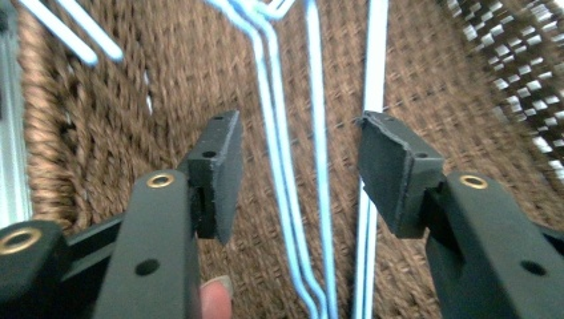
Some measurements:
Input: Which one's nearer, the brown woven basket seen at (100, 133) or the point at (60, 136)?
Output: the point at (60, 136)
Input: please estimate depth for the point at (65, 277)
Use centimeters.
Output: 6.0 cm
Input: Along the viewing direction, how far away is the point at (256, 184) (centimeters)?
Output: 19.4 cm
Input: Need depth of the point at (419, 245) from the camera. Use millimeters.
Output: 184 mm
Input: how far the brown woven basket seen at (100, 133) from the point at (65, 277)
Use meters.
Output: 0.071 m
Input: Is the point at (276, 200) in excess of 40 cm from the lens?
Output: no
